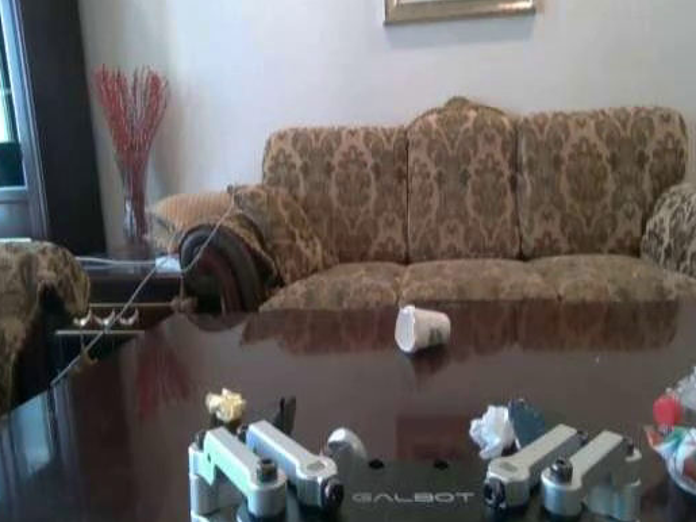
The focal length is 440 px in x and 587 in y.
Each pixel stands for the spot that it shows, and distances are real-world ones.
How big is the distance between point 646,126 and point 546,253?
0.611 metres

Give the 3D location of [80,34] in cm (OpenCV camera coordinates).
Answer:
(-151.6, -96.5, 257.9)

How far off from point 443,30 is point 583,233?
3.455ft

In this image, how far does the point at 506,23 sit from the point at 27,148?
2.482 meters

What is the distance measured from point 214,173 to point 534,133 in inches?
68.55

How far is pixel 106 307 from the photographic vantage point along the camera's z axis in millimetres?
1866

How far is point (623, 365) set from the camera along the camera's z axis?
2.358 feet

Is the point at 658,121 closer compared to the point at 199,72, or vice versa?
the point at 658,121

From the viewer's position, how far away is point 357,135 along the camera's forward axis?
2.149m

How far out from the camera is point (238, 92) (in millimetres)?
2499

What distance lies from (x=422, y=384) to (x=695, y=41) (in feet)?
7.483

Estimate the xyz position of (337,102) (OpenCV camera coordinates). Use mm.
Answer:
(-55, -651, 2405)

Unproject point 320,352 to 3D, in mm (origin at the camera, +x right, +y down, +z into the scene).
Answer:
(-54, 140, 903)

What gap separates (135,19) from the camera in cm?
255.9

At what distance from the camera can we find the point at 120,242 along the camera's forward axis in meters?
2.754

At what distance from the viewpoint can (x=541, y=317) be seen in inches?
38.64

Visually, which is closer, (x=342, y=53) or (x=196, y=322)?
(x=196, y=322)

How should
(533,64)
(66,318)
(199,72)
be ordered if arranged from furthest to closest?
(199,72) > (533,64) > (66,318)

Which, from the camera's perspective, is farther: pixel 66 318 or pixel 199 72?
pixel 199 72

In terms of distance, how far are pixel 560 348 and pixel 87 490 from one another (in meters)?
0.769

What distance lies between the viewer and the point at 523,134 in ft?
6.561

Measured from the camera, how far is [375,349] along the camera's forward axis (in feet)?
2.902

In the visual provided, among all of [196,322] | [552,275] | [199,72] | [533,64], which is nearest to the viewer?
[196,322]
